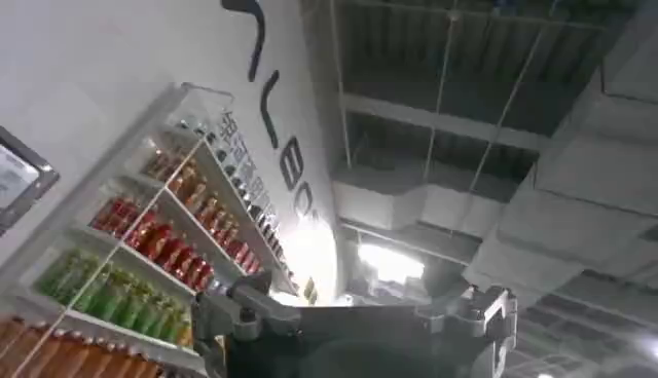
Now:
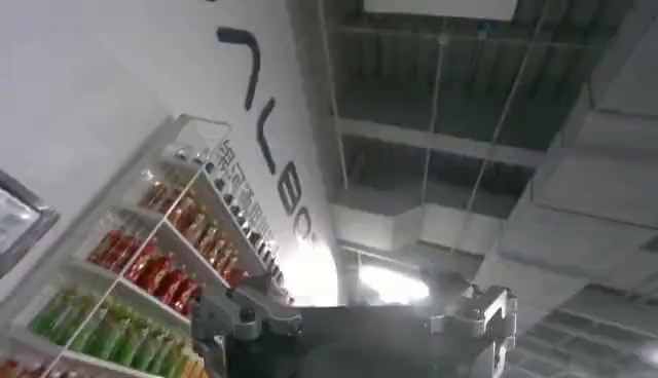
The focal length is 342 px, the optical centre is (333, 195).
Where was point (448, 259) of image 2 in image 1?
[447, 240]
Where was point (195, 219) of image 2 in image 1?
[196, 189]
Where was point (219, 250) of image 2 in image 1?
[219, 221]
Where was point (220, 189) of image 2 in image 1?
[221, 160]
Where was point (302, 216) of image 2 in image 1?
[304, 191]
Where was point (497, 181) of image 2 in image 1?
[501, 164]
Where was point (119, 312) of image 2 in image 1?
[121, 277]
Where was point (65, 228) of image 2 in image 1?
[67, 193]
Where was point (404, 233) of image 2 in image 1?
[405, 213]
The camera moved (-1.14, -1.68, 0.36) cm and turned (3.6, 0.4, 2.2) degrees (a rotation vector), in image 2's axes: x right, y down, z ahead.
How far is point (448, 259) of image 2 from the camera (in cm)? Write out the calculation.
In image 1: (447, 240)
Lens distortion: small
Without the rotation = (447, 240) rotated by (-3.6, -0.4, -2.2) degrees = (448, 258)
Shift in y = 258 − 259 = -1 px, too small to triangulate
Depth ≈ 590.6 cm
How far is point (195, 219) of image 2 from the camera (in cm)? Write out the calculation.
In image 1: (196, 189)
Lens distortion: small
Without the rotation = (196, 189) rotated by (-3.6, -0.4, -2.2) degrees = (193, 216)
Shift in y = 216 − 219 = -3 px, too small to triangulate
Depth ≈ 190.0 cm
